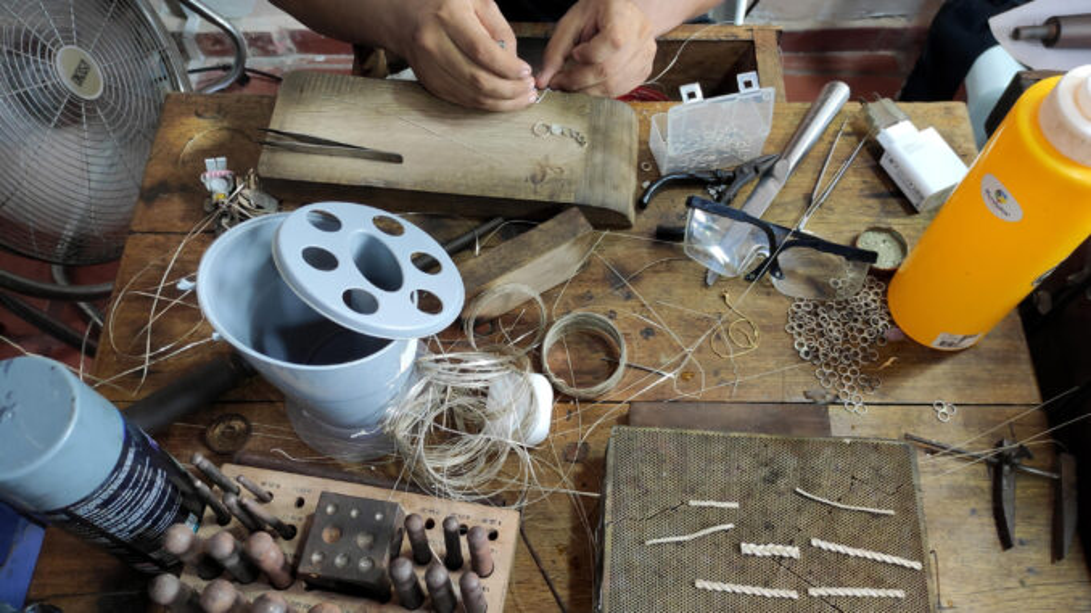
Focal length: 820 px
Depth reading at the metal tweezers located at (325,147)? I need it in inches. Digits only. 25.6
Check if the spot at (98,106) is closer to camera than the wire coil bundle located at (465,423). nope
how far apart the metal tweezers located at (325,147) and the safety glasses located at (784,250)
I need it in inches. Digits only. 14.5
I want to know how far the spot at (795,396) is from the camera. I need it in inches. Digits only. 23.6
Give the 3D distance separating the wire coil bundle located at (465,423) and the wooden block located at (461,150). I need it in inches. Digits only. 8.5
